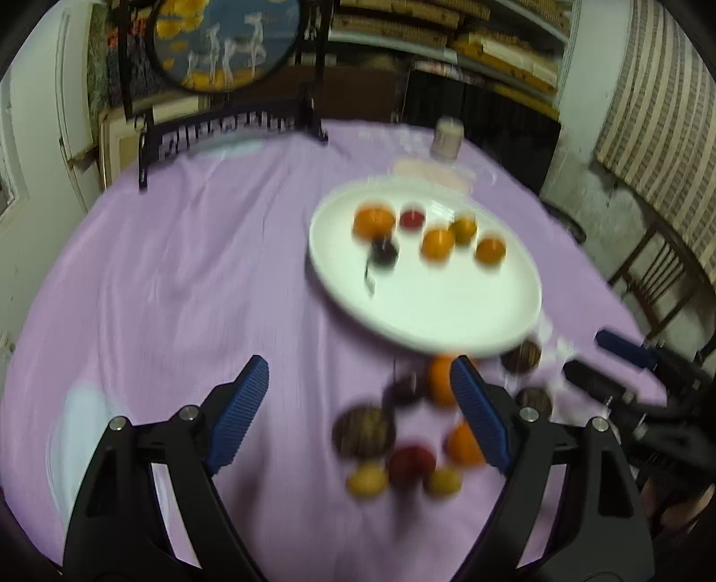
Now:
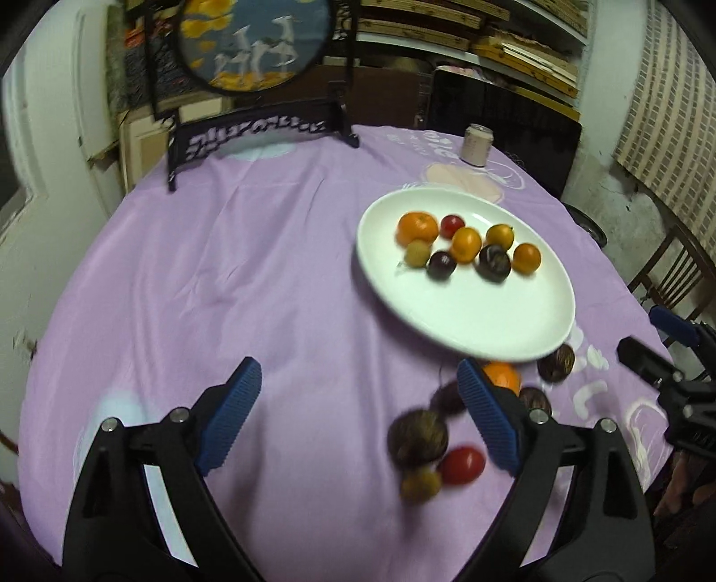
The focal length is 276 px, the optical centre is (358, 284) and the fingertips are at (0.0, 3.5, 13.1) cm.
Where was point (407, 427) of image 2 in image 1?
[350, 421]
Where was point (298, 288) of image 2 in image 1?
[252, 282]
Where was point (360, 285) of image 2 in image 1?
[311, 278]
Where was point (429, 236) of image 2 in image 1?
[385, 229]
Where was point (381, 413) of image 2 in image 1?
[326, 406]
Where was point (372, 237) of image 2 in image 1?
[325, 231]
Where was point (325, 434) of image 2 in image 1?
[270, 426]
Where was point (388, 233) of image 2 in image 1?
[343, 227]
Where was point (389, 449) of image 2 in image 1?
[333, 443]
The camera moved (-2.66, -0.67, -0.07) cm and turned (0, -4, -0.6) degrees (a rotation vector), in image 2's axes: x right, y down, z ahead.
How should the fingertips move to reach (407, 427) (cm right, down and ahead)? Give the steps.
Same point in image 1: (350, 421)
Lens distortion: too large to triangulate
Estimated depth ≈ 15.8 cm
Right of the camera ≈ 3.2 cm
Down from the camera ≈ 9.2 cm
From the fingertips = (right, down, depth) − fingertips = (3.2, 9.2, 15.8) − (0.0, 3.5, 13.1) = (3.2, 5.7, 2.7) cm
Between the fingers? no
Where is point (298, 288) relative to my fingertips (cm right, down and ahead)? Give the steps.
Same point in image 1: (252, 282)
Lens distortion: too large to triangulate
Estimated depth ≈ 25.0 cm
Right of the camera = (x − centre x) × depth / focal length = (298 − 358) × 25.0 / 276 = -5.4 cm
Down from the camera = (y − centre y) × depth / focal length = (288 − 284) × 25.0 / 276 = 0.4 cm
From the fingertips = (right, down, depth) − fingertips = (-5.4, 0.4, 25.0) − (0.0, 3.5, 13.1) = (-5.4, -3.1, 11.9) cm
Between the fingers? no
